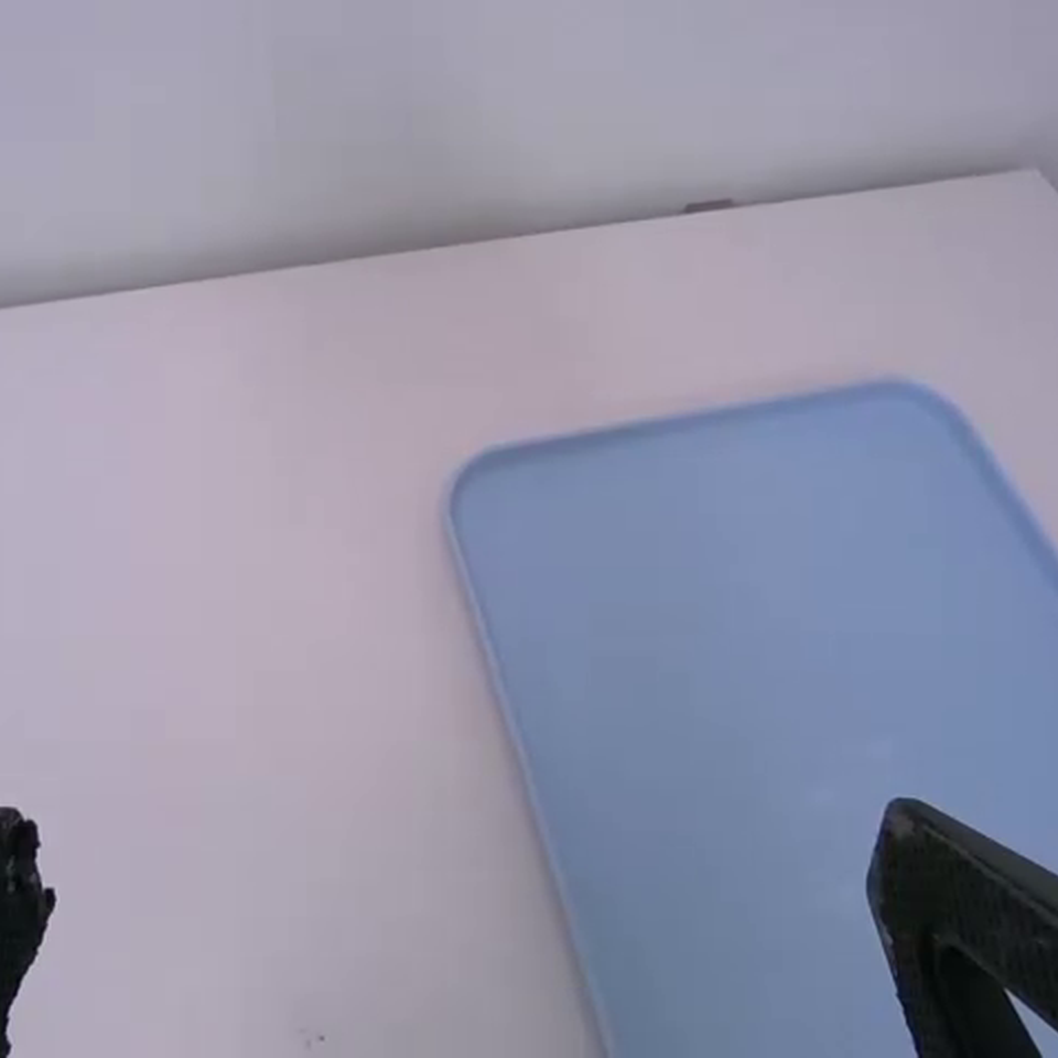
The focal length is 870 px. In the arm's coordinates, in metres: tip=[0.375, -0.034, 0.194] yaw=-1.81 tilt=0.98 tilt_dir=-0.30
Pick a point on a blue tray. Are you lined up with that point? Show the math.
Blue tray: at (768, 618)
Going straight down, the gripper lands at: (398, 980)
Offset right in the image: about 0.157 m
Offset up in the image: about 0.141 m
Image right, in the arm's axes = (cos(yaw), sin(yaw)) = (cos(-1.81), sin(-1.81)) = (-0.237, -0.972)
Image up, in the arm's axes = (-sin(yaw), cos(yaw)) = (0.972, -0.237)
Move = offset right * image right + offset up * image up = 0.157 * (-0.237, -0.972) + 0.141 * (0.972, -0.237) = (0.100, -0.186) m
New position = tip + move = (0.375, -0.034) + (0.100, -0.186) = (0.475, -0.220) m
Distance to move = sqrt(0.100^2 + (-0.186)^2) = 0.211 m
Lined up (within 0.02 m)? 0.211 >= 0.02, so no
